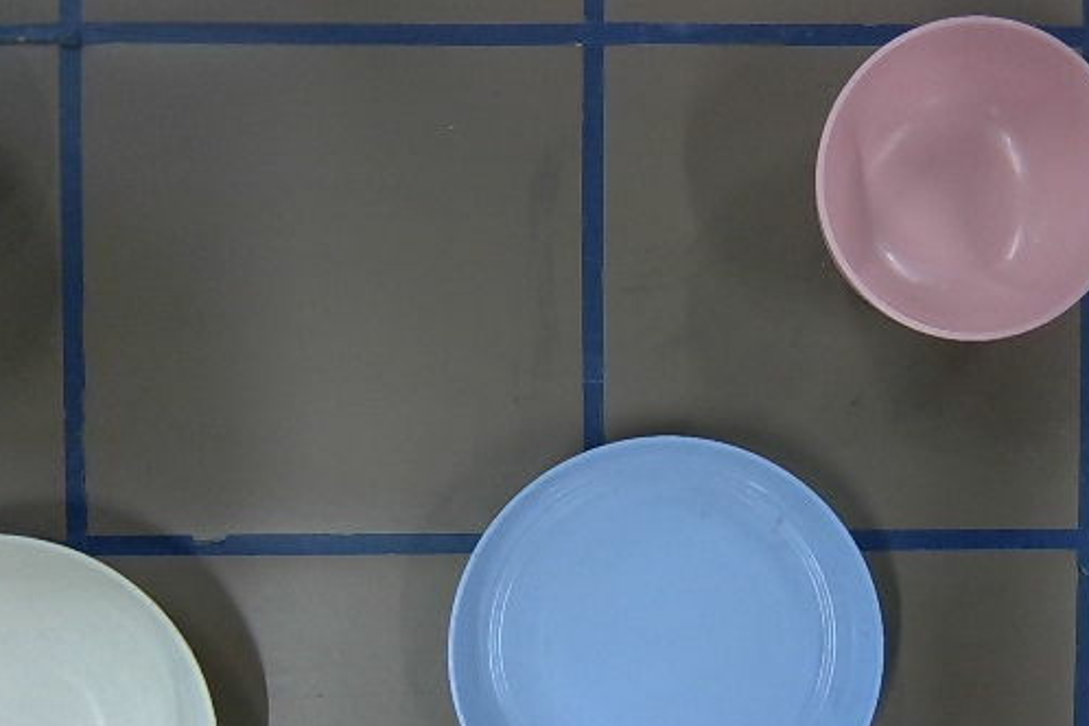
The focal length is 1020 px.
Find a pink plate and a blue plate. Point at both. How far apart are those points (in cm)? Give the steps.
Pink plate: pixel (976, 173), depth ≈ 47.8 cm
Blue plate: pixel (665, 624), depth ≈ 49.1 cm
Offset in the image plane ≈ 25.9 cm
Depth offset = 49.1 − 47.8 = 1.3 cm
Total distance = √(offset in the image plane² + depth offset²) = √(25.9² + 1.3²) = 25.9 cm
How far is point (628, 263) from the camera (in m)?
0.487
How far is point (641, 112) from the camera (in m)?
0.484
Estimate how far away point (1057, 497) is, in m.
0.496
